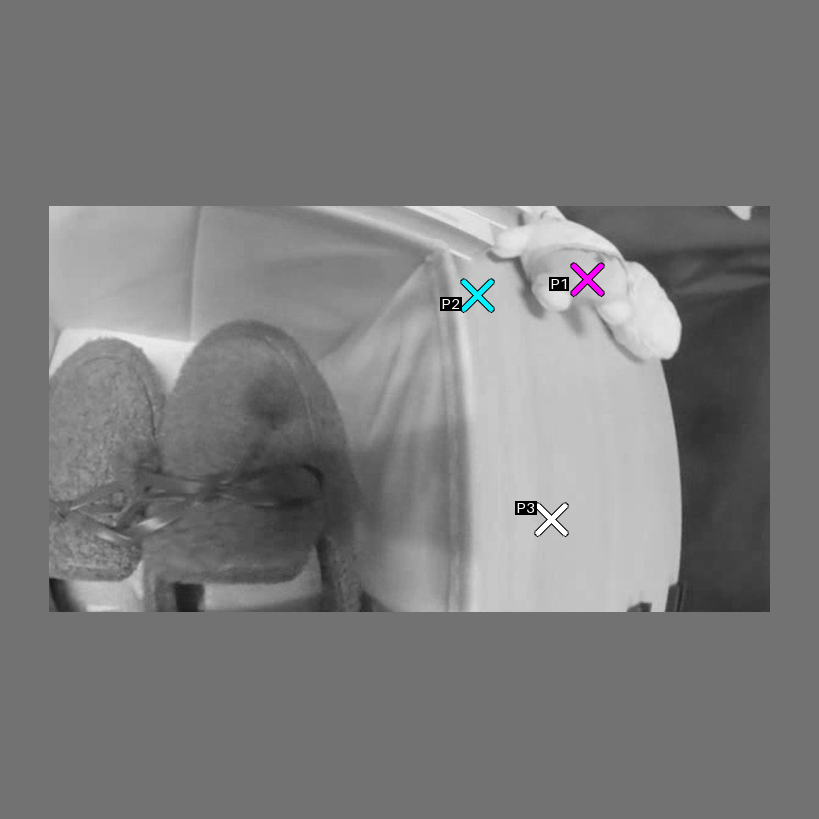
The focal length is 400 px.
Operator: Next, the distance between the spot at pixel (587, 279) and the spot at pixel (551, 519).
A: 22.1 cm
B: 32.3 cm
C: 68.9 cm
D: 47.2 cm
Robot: B
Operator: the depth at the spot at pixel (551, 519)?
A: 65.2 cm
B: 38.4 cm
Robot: B
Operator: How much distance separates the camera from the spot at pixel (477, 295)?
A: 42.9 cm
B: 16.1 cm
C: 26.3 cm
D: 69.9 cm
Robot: A
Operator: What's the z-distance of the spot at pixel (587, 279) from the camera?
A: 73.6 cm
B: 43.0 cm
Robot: B
